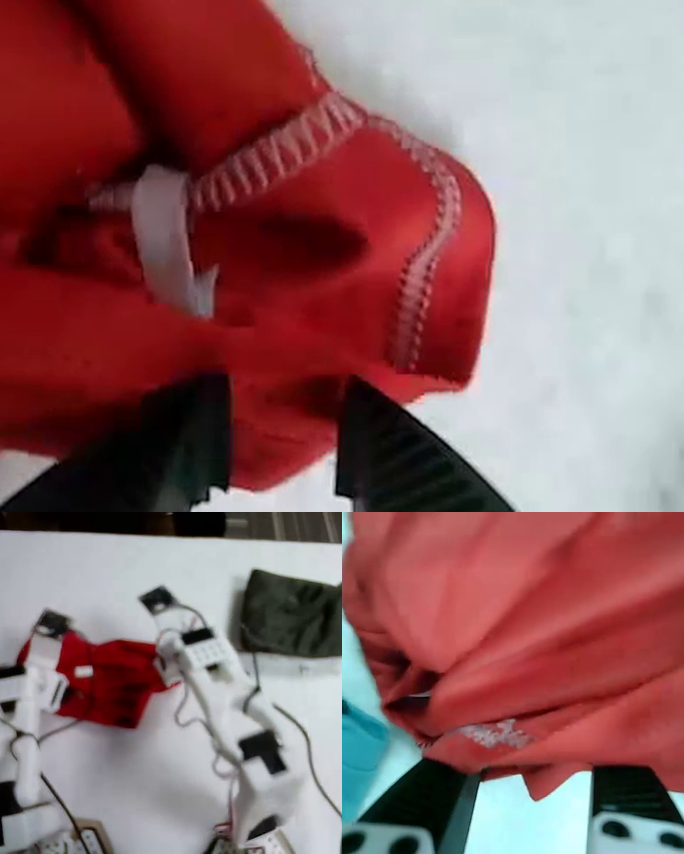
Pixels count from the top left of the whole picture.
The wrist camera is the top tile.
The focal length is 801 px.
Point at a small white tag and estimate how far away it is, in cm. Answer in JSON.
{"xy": [161, 241], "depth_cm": 12.7}
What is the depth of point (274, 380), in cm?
13.5
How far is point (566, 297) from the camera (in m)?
0.16
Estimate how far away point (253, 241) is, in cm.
13.0
